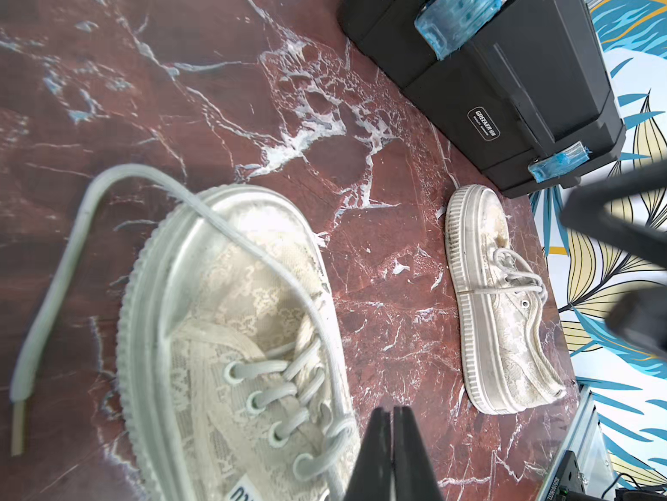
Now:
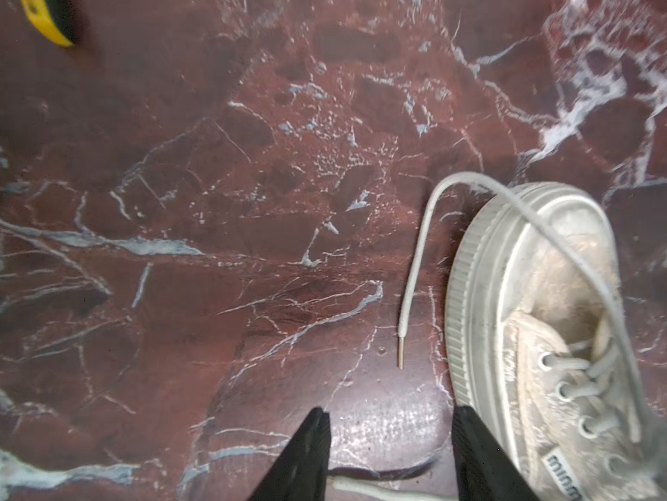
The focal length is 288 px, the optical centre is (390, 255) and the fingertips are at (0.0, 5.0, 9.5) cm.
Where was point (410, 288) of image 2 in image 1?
[42, 322]
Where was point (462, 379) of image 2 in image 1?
[135, 434]
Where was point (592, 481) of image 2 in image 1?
[282, 498]
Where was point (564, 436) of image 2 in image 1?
[253, 456]
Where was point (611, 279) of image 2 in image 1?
[311, 275]
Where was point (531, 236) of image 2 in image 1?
[203, 231]
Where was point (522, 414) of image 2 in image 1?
[199, 450]
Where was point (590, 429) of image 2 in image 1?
[280, 435]
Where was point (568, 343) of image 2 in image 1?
[265, 346]
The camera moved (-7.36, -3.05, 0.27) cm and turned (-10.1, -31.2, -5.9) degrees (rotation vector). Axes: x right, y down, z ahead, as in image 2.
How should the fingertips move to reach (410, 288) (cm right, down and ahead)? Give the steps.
In image 1: (42, 322)
Lens distortion: small
Without the rotation = (42, 322) rotated by (10.1, 31.2, 5.9) degrees = (291, 239)
Parallax in x = 291 − 410 = -119 px
Pixels from centre = 291 − 390 = -99 px
Depth = (focal length × move right − pixels from centre × move ahead) ÷ parallax = (288 × (-7.36) − (-99) × 0.27) ÷ (-119) = (-2119.68 − (-26.73)) ÷ (-119) = -2092.95 ÷ (-119) = 17.6 cm
Right of the camera = (x − centre x) × depth ÷ focal length = (410 − 390) × 17.6 ÷ 288 = 1.2 cm
Down from the camera = (y − centre y) × depth ÷ focal length = (288 − 255) × 17.6 ÷ 288 = 2.0 cm
From the fingertips = (right, down, depth) − fingertips = (1.2, 2.0, 17.6) − (0.0, 5.0, 9.5) = (1.2, -3.0, 8.1) cm
Between the fingers? no
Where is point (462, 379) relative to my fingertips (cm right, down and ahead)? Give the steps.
In image 1: (135, 434)
Lens distortion: small
Without the rotation = (135, 434) rotated by (10.1, 31.2, 5.9) degrees = (337, 325)
Parallax in x = 337 − 462 = -125 px
Pixels from centre = 337 − 390 = -53 px
Depth = (focal length × move right − pixels from centre × move ahead) ÷ parallax = (288 × (-7.36) − (-53) × 0.27) ÷ (-125) = (-2119.68 − (-14.31)) ÷ (-125) = -2105.37 ÷ (-125) = 16.8 cm
Right of the camera ≈ 4.2 cm
Down from the camera ≈ 6.8 cm
From the fingertips = (right, down, depth) − fingertips = (4.2, 6.8, 16.8) − (0.0, 5.0, 9.5) = (4.2, 1.8, 7.3) cm
Between the fingers? no
